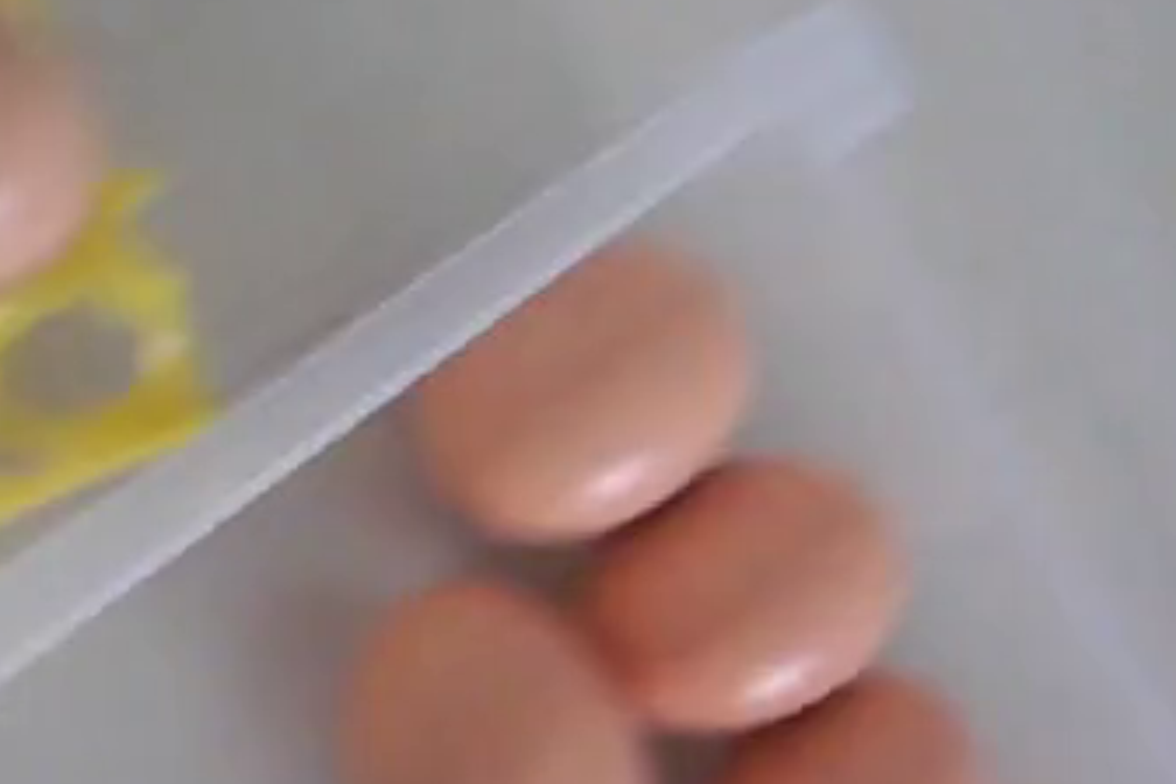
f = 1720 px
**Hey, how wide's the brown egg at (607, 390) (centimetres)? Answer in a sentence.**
The estimated width of the brown egg at (607, 390) is 3.5 centimetres.

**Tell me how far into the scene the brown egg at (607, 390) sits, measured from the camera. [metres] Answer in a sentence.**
Seen from the camera, the brown egg at (607, 390) lies at a depth of 0.248 metres.

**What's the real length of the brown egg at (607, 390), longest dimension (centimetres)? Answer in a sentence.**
In real life, the brown egg at (607, 390) is about 5.3 centimetres long.

